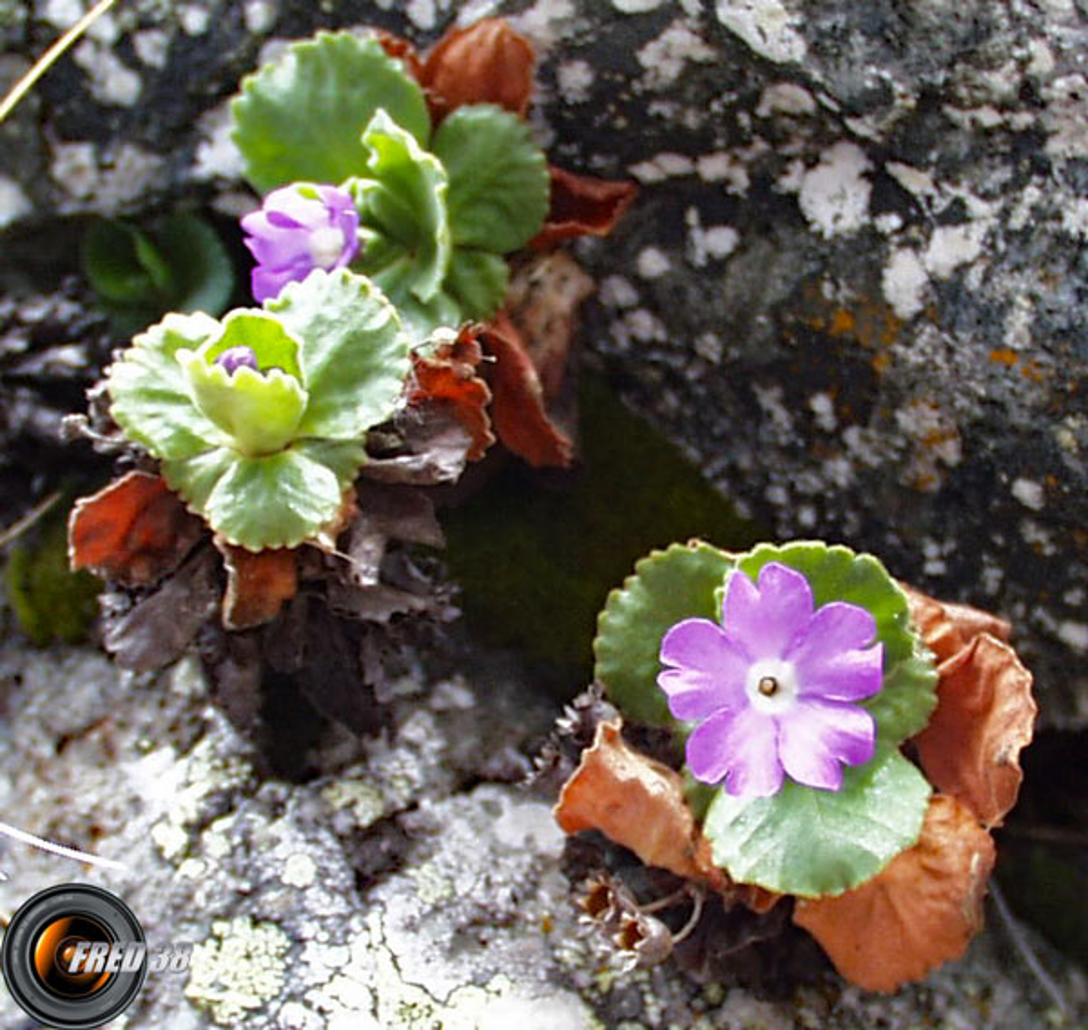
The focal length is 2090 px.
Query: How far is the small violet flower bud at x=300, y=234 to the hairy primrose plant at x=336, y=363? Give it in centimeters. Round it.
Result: I get 2 cm.
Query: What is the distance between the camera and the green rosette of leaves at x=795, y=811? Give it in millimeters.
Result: It's roughly 224 mm from the lens.
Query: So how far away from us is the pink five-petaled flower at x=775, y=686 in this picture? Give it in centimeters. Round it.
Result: Estimated at 23 cm.
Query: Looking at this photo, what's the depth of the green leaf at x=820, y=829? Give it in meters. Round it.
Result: I'd say 0.22 m.
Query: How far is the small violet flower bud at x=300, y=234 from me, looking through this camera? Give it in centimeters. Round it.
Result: I'd estimate 24 cm.
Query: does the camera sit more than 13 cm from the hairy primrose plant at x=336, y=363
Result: Yes.
